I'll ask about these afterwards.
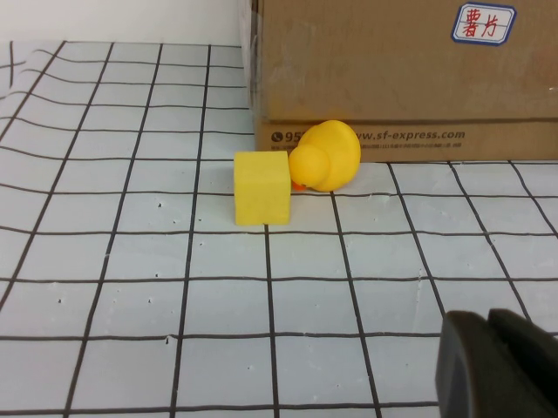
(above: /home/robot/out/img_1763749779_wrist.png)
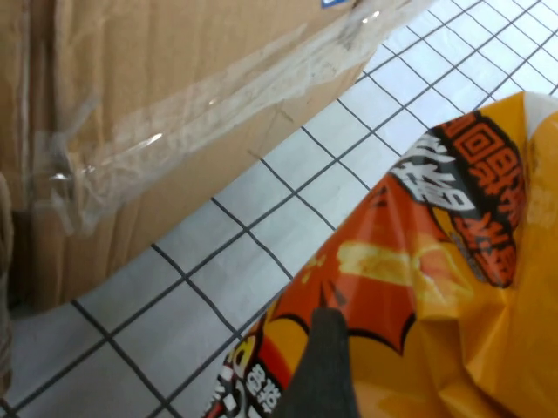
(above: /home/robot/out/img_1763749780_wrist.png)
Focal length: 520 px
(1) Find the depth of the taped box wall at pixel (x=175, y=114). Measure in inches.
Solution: 6.3 inches
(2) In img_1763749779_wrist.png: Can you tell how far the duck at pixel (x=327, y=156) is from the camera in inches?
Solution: 14.5 inches
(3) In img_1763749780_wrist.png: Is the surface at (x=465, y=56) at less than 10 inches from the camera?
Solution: No
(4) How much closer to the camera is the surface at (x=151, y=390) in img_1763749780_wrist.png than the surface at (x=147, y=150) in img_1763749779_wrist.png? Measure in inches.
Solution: 7.4 inches
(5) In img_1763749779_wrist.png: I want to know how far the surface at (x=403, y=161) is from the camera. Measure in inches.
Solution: 16.6 inches
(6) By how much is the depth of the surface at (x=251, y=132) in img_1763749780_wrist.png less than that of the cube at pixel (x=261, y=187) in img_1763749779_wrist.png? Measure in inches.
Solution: 3.0 inches
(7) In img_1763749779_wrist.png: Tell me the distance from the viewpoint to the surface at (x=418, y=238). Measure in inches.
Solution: 14.0 inches
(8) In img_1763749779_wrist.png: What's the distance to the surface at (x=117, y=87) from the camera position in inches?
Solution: 19.8 inches
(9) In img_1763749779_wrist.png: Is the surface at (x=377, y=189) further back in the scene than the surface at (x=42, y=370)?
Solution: Yes
